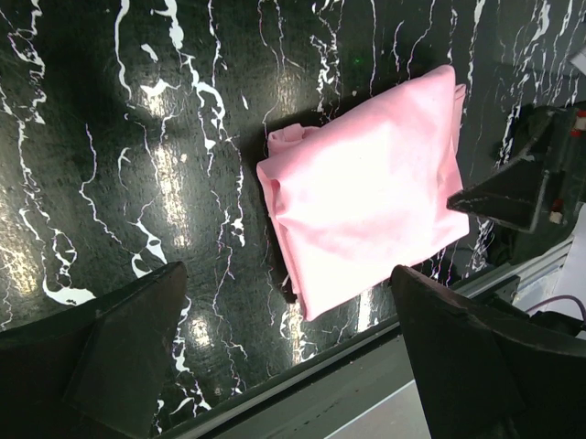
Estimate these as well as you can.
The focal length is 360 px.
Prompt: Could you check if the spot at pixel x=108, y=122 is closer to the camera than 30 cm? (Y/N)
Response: Y

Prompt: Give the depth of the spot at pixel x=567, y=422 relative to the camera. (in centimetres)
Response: approx. 6.5 cm

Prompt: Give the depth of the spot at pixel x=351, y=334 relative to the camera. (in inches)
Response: approx. 17.3 in

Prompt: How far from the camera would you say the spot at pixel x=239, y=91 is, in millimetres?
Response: approx. 253 mm

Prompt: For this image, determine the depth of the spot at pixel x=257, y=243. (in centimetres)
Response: approx. 31.1 cm

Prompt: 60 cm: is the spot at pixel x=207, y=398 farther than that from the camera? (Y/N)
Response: N

